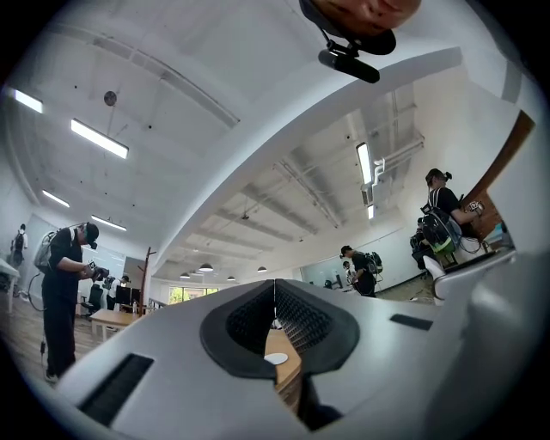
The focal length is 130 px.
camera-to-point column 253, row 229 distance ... 5.35 m
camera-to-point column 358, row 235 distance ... 5.21 m
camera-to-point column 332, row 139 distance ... 2.21 m
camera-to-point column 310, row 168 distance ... 2.70 m
